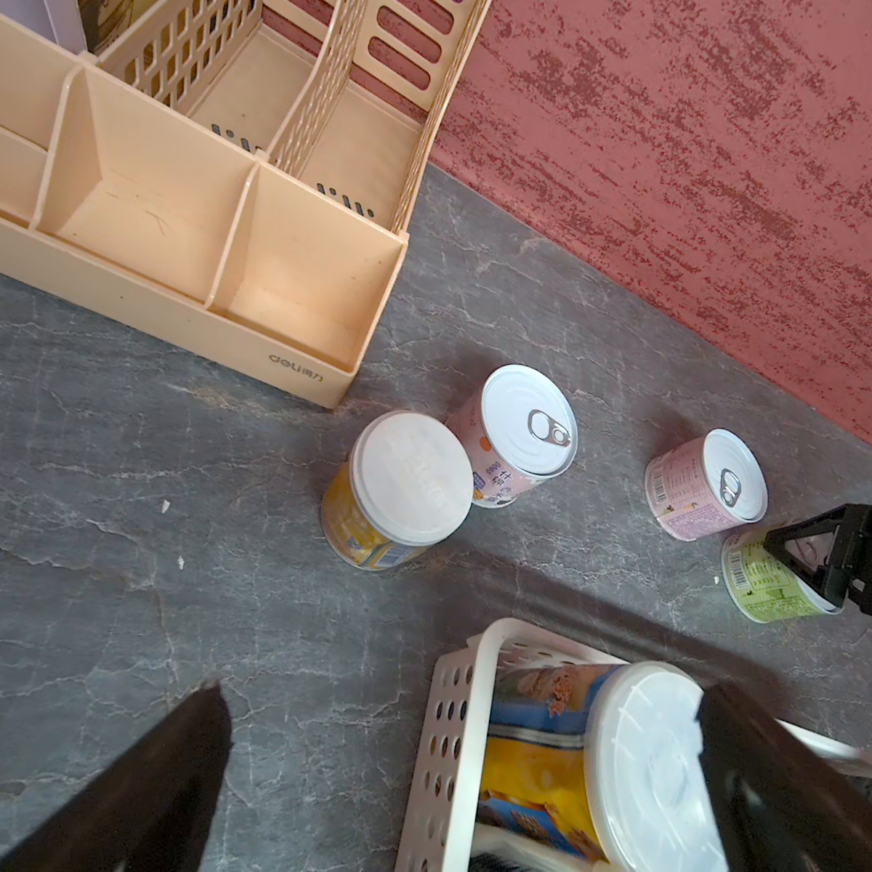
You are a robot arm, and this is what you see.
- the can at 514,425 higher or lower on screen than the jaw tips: higher
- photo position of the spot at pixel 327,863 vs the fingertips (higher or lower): lower
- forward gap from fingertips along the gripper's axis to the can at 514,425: 9 inches
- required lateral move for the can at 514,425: right
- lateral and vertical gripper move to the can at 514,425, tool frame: right by 1 inch, down by 2 inches
